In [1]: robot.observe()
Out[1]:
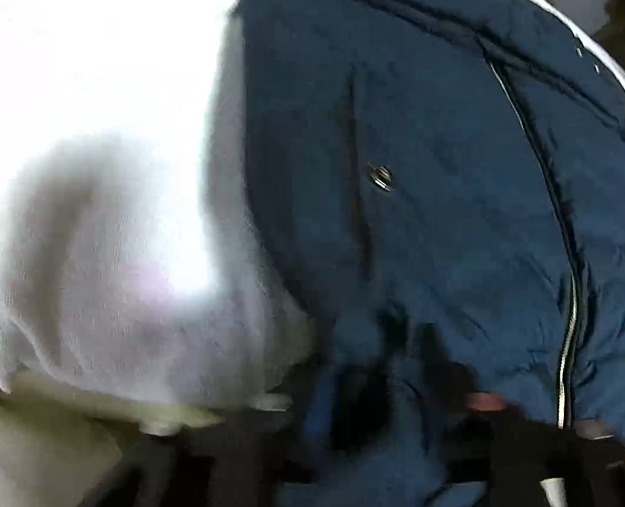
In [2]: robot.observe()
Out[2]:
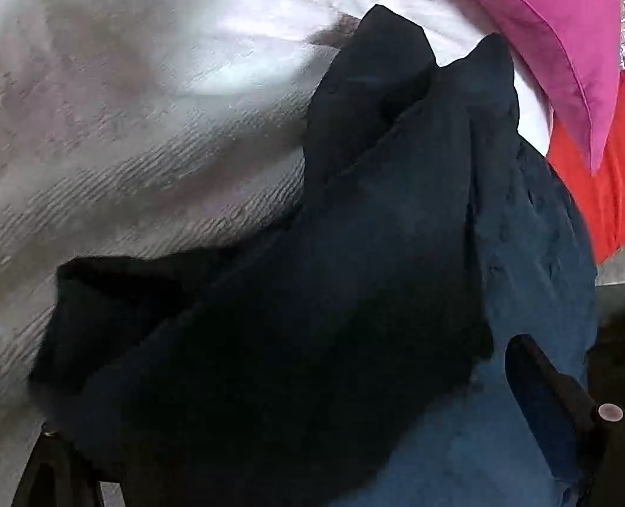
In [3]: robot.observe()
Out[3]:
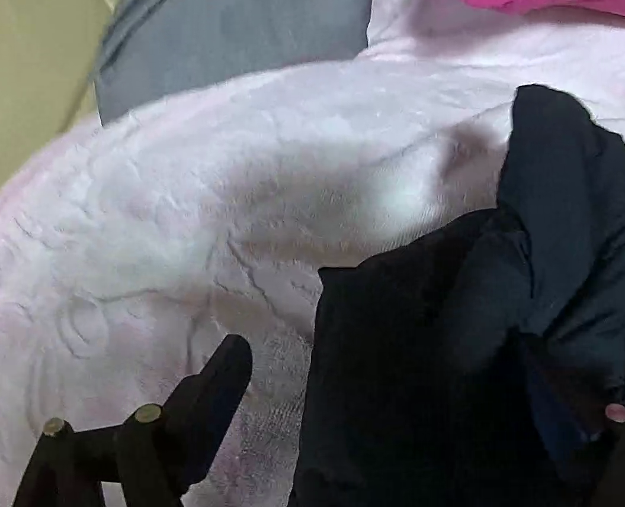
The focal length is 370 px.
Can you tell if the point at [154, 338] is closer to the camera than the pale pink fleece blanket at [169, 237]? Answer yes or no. Yes.
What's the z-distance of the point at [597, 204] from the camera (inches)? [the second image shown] 24.7 inches.
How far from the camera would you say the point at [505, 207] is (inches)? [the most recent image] 4.5 inches.
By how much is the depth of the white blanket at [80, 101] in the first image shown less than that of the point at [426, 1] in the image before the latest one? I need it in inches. 3.9 inches.
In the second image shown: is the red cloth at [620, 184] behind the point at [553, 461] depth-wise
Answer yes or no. Yes.
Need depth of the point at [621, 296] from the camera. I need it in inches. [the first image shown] 8.3 inches.
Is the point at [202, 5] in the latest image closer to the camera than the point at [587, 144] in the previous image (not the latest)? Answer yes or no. Yes.
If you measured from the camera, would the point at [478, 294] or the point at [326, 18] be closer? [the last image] The point at [478, 294].
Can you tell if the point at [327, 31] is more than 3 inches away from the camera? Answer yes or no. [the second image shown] Yes.
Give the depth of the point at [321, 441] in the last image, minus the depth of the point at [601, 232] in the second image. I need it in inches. -22.2 inches.
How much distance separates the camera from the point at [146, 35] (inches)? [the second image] 4.8 inches.
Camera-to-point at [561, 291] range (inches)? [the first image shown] 7.9 inches.
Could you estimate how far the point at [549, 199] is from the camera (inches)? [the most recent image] 4.3 inches.
